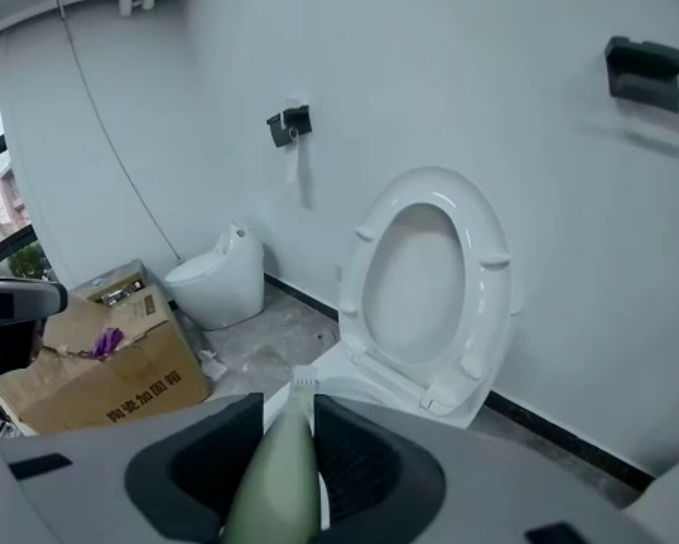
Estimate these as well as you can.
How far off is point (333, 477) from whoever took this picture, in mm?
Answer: 82
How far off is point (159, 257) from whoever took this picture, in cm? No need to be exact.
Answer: 145
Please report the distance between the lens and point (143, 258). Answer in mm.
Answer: 1360
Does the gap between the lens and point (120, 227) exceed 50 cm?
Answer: Yes
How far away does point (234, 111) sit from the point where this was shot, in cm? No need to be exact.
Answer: 119
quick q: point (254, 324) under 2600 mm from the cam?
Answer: Yes
